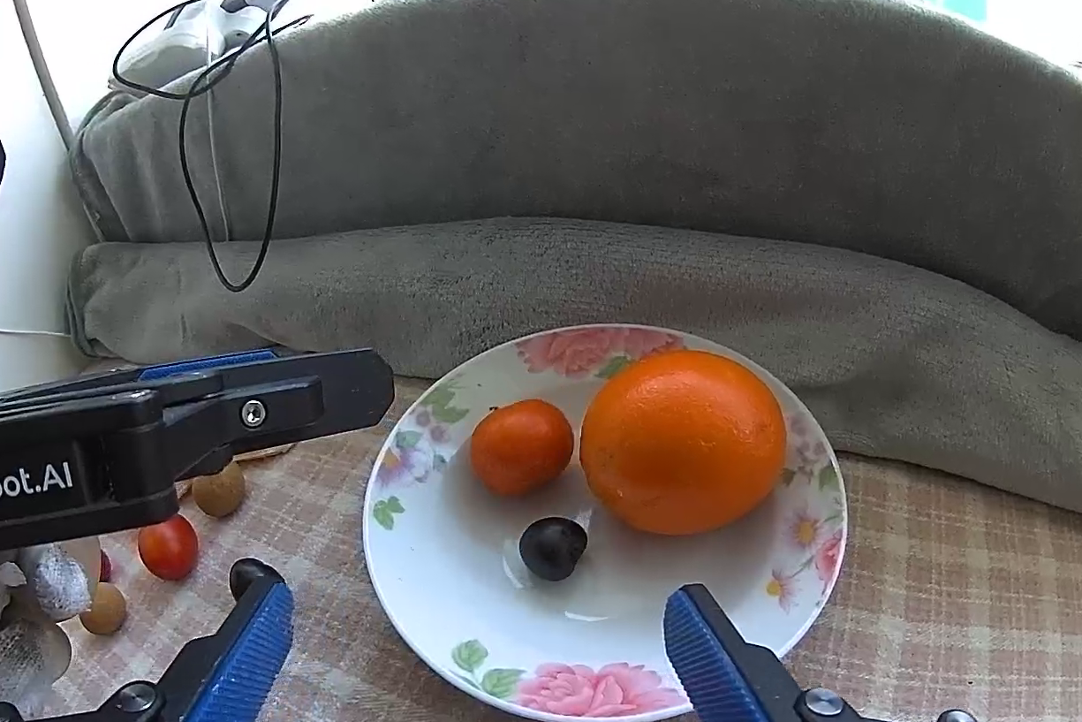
(1) Measured side to side, is the dark grape larger than 4 centimetres? Answer in JSON.
Solution: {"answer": false}
(2) What is the direct line distance between the small mandarin at (521,447) and the folded grey blanket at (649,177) in centimeters? Answer in JSON.
Solution: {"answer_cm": 13.7}
(3) What's the distance between the dark grape at (553,550) and the plate at (563,694) in centimeters? Answer in JSON.
Solution: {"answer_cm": 5.6}
(4) Who is nearer to the camera, the dark grape or the plate? Answer in JSON.
Solution: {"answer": "plate"}
(5) Find the distance between the small mandarin and the camera. Measure in centimeters. Answer in JSON.
Solution: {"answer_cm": 20.3}
